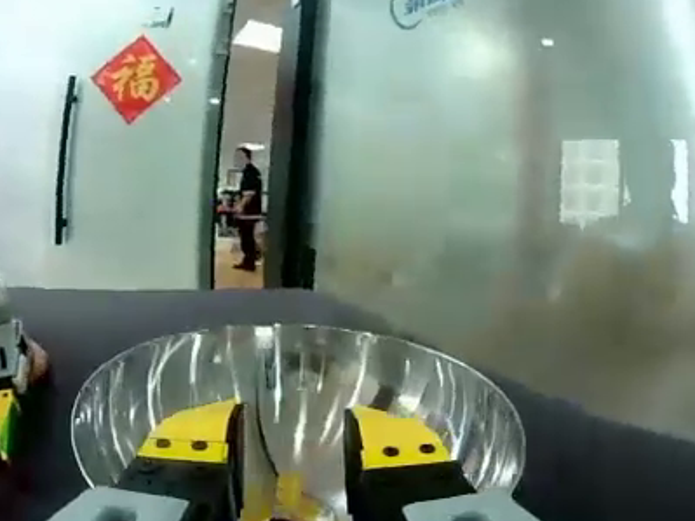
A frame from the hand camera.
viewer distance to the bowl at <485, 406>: 172 millimeters
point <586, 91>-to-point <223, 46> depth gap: 1223 millimeters
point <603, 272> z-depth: 332 millimeters
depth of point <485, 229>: 464 millimeters
